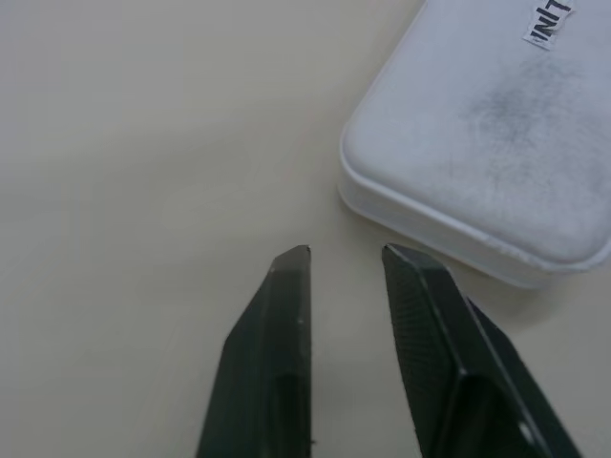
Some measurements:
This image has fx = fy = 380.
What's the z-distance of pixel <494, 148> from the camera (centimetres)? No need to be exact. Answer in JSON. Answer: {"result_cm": 11}
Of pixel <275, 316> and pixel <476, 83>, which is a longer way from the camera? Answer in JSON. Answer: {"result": "pixel <476, 83>"}
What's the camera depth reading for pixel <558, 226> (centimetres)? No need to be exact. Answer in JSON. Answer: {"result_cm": 10}
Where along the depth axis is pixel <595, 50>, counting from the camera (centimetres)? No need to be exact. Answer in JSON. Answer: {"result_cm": 12}
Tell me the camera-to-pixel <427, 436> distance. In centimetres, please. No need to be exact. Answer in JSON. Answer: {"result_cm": 7}
